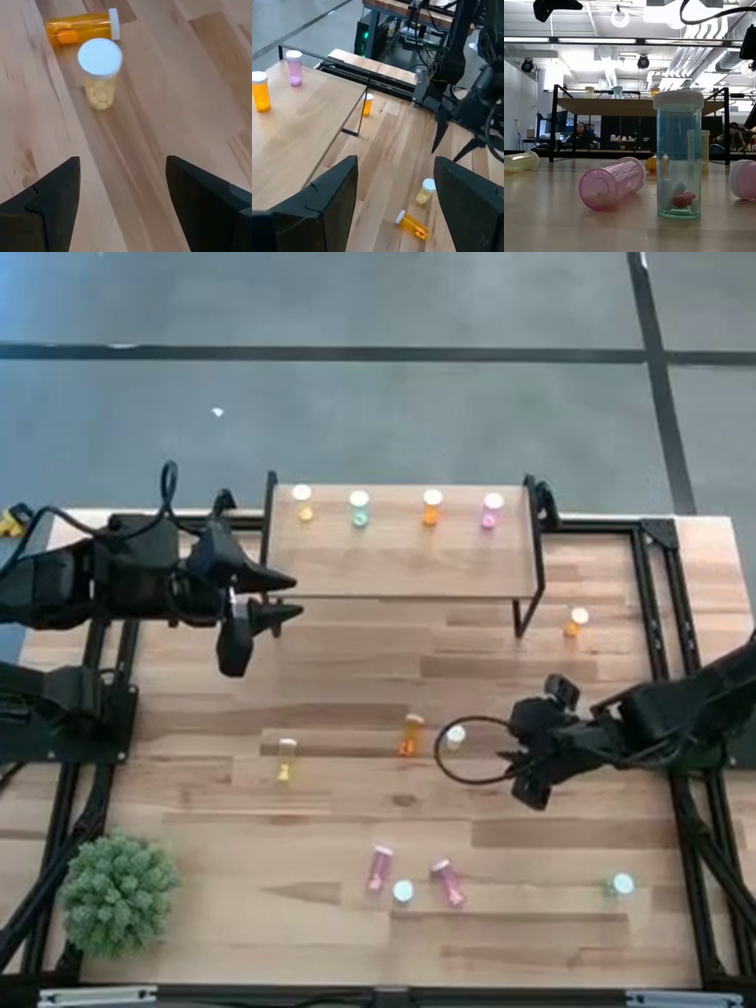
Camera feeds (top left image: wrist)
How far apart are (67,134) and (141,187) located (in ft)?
0.24

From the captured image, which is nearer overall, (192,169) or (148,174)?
(192,169)

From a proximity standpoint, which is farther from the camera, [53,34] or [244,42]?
[244,42]

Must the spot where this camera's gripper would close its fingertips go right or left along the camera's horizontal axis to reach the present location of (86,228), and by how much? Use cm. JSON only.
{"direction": "left", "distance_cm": 2.9}

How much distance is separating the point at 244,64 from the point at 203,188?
183 millimetres

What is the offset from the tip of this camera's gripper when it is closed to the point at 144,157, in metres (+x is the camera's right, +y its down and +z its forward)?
(0.014, 0.007, 0.072)

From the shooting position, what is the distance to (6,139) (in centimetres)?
17.4

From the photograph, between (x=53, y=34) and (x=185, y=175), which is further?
(x=53, y=34)

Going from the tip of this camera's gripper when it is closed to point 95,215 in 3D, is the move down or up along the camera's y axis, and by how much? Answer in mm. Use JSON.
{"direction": "down", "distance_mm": 47}

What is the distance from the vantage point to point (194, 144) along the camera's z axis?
0.19 meters

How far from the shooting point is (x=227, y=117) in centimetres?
20.0

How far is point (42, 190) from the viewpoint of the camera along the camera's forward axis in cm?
6.8

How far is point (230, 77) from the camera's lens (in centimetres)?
21.3

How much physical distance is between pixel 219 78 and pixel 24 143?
178 millimetres

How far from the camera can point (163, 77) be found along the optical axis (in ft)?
0.68

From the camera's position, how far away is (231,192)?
7.2 cm

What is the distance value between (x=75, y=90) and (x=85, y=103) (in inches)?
0.59

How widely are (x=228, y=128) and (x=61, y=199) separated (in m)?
0.17

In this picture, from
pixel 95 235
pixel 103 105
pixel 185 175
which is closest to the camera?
pixel 185 175

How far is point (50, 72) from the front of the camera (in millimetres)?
197

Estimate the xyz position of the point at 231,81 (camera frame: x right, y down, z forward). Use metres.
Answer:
(0.094, -0.040, 0.212)

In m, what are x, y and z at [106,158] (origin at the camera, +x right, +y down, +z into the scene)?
(-0.016, 0.026, 0.178)

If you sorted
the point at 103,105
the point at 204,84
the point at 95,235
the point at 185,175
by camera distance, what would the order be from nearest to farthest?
the point at 185,175
the point at 95,235
the point at 103,105
the point at 204,84

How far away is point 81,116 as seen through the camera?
0.613 feet

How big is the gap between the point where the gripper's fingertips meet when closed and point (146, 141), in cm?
7.8

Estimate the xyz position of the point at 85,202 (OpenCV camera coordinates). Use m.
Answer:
(-0.030, 0.057, 0.166)
